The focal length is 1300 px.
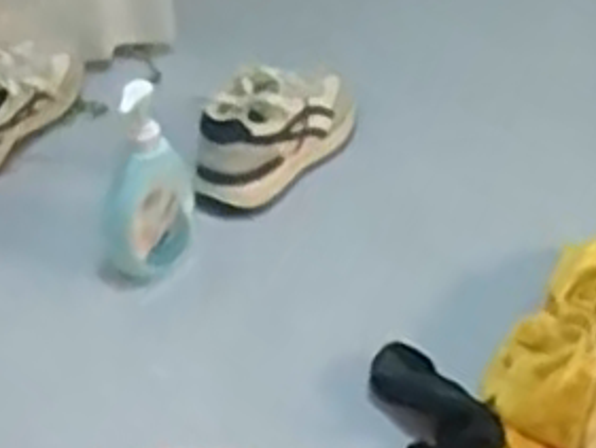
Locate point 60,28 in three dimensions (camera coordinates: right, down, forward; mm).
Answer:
(-295, -242, 1614)

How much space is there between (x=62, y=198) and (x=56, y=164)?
5.0 centimetres

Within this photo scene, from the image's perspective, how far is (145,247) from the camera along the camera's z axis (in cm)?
133.8

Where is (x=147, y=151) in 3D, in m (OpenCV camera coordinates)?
(-0.150, -0.072, 1.298)

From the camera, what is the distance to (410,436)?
1158 mm

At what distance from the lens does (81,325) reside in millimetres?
1410

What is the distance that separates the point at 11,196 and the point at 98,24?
275 millimetres

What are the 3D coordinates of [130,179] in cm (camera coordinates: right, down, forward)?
(-16.6, -4.4, 129.2)

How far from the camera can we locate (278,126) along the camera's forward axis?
143.3 cm

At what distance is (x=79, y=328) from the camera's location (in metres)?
1.41

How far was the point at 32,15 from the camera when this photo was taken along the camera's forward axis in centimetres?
159.7

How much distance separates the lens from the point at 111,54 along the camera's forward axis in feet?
5.49

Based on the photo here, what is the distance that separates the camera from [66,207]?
1503mm

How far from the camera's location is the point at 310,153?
1.46 m
